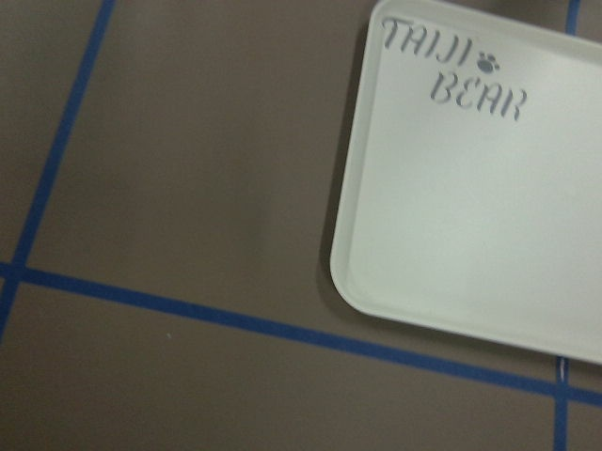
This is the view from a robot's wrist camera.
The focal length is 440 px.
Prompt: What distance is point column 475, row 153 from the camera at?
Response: That's 358 millimeters.

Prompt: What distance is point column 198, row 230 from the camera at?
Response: That's 320 millimeters.

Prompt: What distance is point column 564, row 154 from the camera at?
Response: That's 367 millimeters.

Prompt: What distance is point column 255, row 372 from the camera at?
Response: That's 300 millimeters.

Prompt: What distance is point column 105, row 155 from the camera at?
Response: That's 326 millimeters.

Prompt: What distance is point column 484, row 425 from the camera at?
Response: That's 307 millimeters.

